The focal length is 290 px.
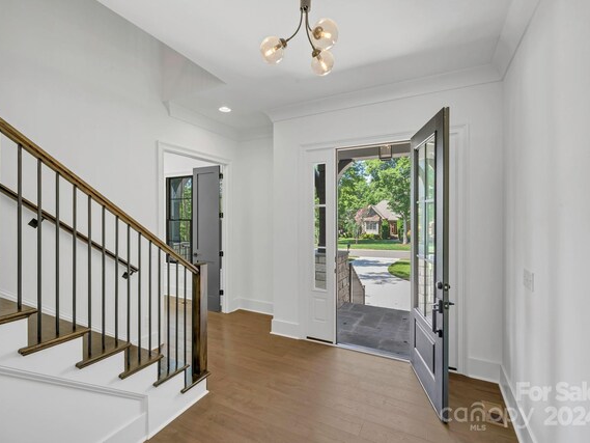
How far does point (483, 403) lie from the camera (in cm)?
236

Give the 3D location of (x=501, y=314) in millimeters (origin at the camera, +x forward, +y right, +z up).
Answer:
(2645, 1882, -853)

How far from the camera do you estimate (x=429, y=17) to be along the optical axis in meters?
2.08

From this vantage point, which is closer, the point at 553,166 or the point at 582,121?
the point at 582,121

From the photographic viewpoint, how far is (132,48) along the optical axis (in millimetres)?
3159

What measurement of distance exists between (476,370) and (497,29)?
291 centimetres

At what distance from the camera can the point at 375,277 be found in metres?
7.70

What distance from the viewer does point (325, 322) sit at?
11.6 feet

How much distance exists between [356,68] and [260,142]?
221cm

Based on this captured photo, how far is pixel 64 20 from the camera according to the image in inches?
103

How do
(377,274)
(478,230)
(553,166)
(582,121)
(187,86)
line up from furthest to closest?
1. (377,274)
2. (187,86)
3. (478,230)
4. (553,166)
5. (582,121)

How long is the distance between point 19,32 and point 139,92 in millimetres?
1044

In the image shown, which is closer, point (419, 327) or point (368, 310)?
point (419, 327)

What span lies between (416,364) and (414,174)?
1860 millimetres

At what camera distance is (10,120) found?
88.8 inches

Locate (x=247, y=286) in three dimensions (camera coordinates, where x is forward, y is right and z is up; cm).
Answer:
(481, -81, -110)

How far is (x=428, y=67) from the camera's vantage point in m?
2.75

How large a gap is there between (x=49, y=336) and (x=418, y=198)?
304cm

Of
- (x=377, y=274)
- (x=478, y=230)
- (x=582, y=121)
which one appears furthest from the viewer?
(x=377, y=274)

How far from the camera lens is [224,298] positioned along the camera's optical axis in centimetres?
461

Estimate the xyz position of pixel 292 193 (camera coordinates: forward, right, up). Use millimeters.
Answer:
(3699, -31, 361)

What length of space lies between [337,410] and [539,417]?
1.29 metres

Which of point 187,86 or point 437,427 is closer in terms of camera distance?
point 437,427
